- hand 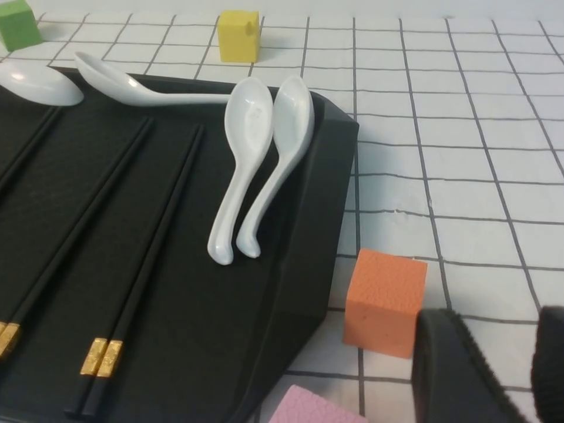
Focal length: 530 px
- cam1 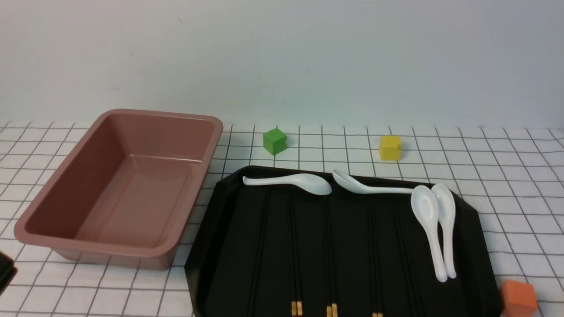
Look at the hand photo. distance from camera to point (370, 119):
439 mm.
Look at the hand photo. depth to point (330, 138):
356 mm.
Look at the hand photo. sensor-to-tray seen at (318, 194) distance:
315 mm.
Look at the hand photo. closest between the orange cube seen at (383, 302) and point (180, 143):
The orange cube seen at (383, 302).
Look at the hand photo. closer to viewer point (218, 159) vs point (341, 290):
Point (341, 290).
